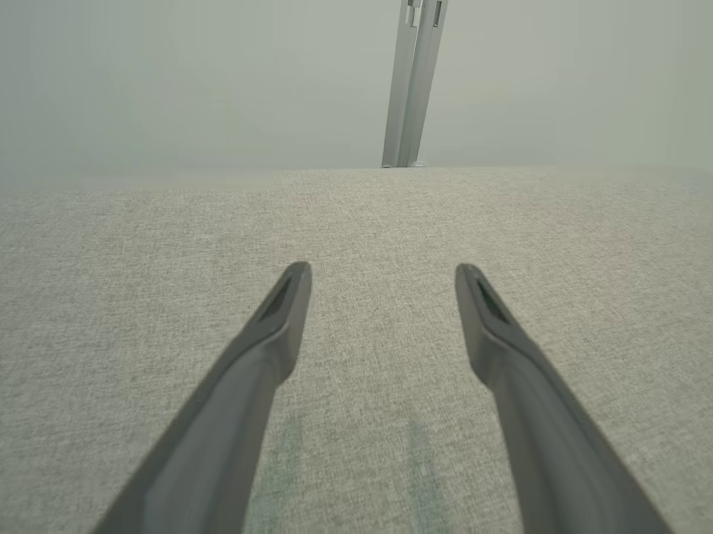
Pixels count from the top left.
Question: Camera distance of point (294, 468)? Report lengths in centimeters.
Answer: 12.9 centimeters

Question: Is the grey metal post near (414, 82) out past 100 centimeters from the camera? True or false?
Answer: false

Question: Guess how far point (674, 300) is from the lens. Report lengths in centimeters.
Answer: 21.0 centimeters

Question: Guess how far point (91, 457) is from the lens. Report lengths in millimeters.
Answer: 126 millimeters

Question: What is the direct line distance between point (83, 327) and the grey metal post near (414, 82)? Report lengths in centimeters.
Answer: 58.7 centimeters

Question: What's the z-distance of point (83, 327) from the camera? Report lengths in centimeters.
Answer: 16.7 centimeters

